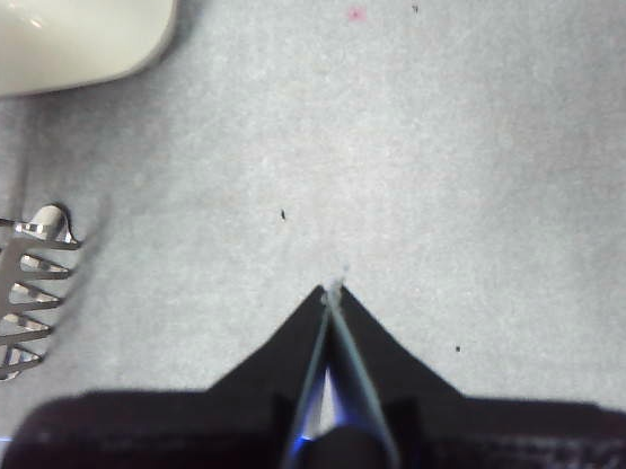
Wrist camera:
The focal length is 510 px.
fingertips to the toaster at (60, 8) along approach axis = 15.6 cm
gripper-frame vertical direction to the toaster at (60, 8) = up
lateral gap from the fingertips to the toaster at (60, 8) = 13.8 cm left
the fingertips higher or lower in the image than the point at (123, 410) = higher
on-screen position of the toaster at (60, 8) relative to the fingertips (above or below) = above
